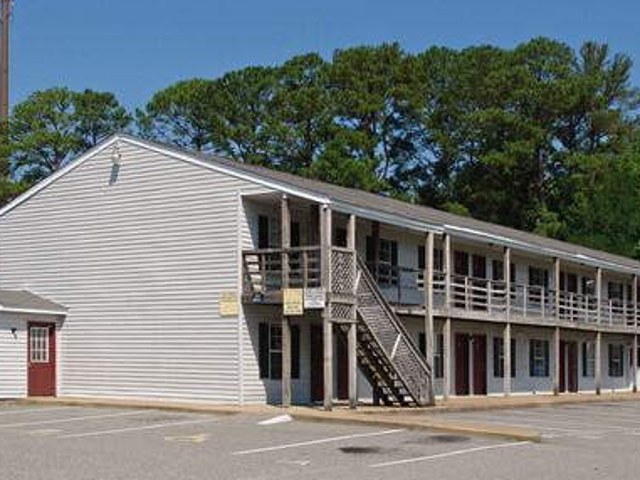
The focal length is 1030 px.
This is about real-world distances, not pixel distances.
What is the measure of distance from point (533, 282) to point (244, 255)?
16556 millimetres

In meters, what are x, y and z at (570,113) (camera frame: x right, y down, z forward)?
(16.48, -8.35, 67.61)

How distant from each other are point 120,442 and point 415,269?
1449 centimetres

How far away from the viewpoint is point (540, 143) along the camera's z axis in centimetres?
6517

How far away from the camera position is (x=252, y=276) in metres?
25.6

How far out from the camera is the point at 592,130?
2730 inches

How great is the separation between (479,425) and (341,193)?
35.4 ft

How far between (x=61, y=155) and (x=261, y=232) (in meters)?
27.3

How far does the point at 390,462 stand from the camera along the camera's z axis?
48.2ft

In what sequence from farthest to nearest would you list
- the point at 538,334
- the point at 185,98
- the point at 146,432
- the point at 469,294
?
the point at 185,98 → the point at 538,334 → the point at 469,294 → the point at 146,432

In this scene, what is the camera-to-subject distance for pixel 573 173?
218 ft

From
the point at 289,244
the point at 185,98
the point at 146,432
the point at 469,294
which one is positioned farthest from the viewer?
the point at 185,98

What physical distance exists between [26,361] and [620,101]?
202 ft

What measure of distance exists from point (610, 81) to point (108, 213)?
57798 millimetres

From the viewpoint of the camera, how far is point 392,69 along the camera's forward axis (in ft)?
206

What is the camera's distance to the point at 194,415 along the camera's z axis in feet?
74.6

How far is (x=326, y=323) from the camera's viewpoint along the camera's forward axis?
23.5 metres

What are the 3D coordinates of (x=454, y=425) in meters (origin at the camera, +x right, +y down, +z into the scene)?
(2.58, 3.56, 19.81)

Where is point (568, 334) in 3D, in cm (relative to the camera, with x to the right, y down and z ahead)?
(970, 370, 4021)

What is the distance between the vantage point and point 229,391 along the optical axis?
25.2 m

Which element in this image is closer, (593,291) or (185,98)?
(593,291)

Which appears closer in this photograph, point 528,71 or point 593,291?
point 593,291

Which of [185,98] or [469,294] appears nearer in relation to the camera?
[469,294]
